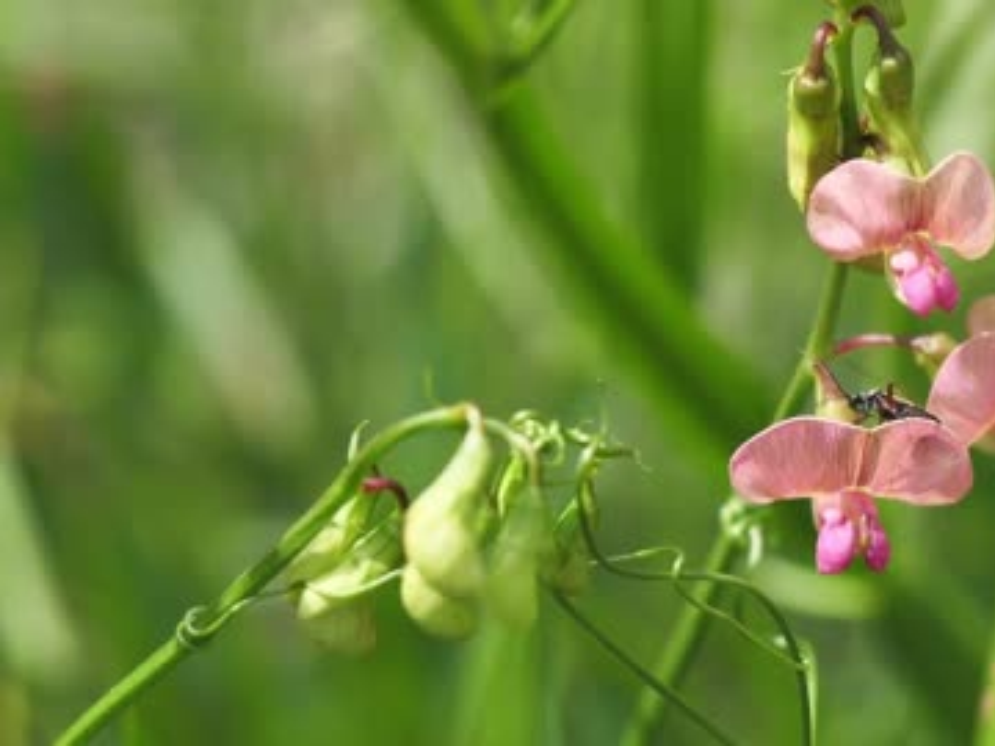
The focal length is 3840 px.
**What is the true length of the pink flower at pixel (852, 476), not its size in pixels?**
Approx. 1.8 cm

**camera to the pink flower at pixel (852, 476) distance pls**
Approx. 29.2 cm

